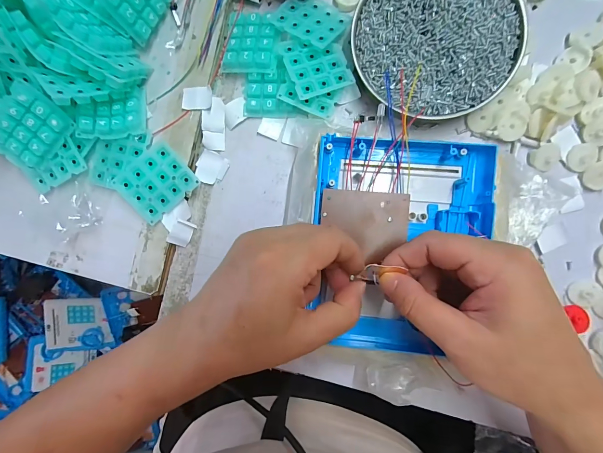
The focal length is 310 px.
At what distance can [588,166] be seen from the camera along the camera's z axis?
278 millimetres

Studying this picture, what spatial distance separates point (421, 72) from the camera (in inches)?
10.69

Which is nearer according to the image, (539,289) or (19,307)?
(539,289)

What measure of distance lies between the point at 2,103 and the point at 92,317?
620 mm

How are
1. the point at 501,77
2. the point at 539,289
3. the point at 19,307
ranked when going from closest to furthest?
the point at 539,289
the point at 501,77
the point at 19,307

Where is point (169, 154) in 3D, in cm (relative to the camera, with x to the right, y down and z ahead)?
(-11.7, -6.3, 27.1)

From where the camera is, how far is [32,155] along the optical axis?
26.0 cm

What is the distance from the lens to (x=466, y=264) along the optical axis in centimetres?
17.5

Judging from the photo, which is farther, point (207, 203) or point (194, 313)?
point (207, 203)

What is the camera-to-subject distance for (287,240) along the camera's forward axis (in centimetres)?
17.3

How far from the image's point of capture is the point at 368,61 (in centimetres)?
27.3

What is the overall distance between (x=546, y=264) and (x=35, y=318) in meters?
1.006

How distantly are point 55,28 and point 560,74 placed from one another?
16.07 inches

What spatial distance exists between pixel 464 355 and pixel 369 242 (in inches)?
4.03

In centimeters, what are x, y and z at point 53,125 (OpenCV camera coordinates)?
(-20.6, -8.3, 25.1)

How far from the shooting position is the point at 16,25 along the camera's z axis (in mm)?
229

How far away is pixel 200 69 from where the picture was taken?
0.287m

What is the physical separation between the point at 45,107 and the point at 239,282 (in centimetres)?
23.2

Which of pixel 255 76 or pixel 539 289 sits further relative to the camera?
pixel 255 76

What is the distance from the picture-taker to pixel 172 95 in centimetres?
28.6

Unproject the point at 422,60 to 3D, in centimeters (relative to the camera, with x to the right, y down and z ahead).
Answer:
(10.0, -13.9, 27.2)

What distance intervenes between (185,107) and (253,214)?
0.373 feet

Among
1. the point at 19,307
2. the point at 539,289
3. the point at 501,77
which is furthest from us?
the point at 19,307
